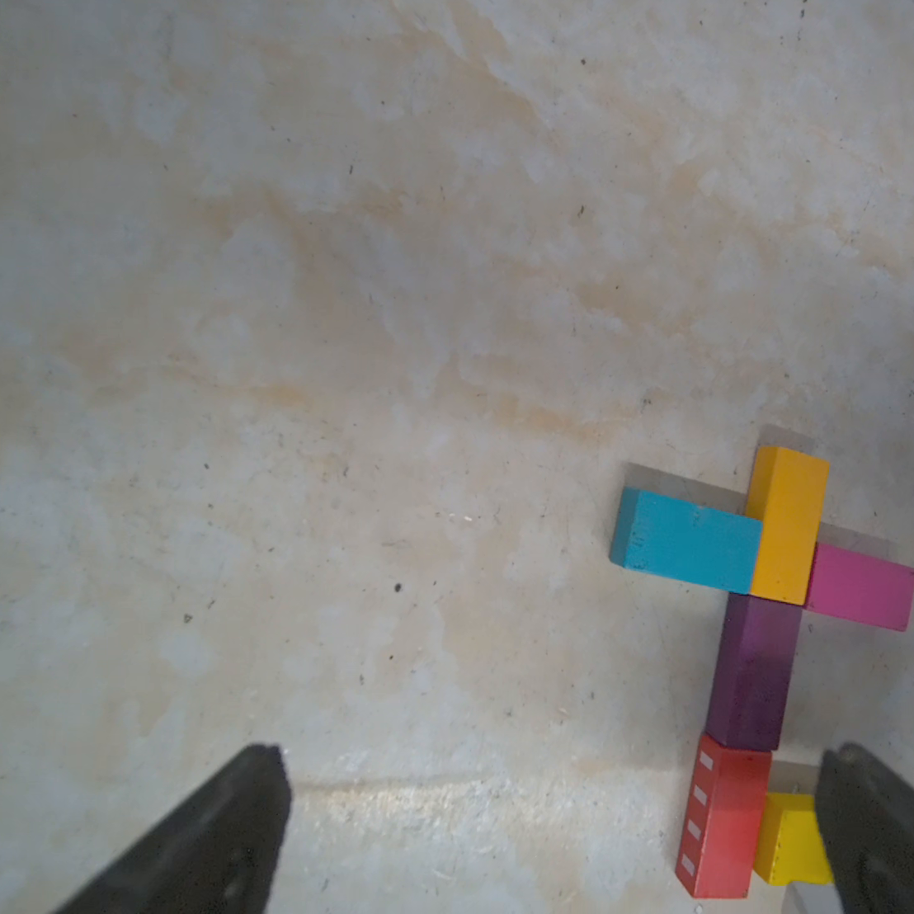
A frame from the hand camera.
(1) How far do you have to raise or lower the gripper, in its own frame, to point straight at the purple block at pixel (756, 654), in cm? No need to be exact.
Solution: 9 cm down
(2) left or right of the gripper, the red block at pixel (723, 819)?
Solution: Right
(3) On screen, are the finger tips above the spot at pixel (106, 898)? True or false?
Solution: True
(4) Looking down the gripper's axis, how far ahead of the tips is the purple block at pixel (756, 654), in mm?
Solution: Around 107 mm
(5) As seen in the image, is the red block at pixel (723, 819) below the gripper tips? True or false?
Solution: True
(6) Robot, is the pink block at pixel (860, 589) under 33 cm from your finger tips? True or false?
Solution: True
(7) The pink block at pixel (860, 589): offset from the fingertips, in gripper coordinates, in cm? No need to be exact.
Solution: 15 cm right, 8 cm down, 13 cm forward
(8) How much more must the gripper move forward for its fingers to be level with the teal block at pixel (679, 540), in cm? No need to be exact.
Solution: Around 12 cm
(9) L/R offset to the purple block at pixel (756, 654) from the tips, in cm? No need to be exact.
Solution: 9 cm right
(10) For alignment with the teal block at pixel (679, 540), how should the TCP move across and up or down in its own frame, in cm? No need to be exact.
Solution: 6 cm right, 4 cm down
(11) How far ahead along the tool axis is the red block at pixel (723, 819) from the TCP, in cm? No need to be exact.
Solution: Around 7 cm
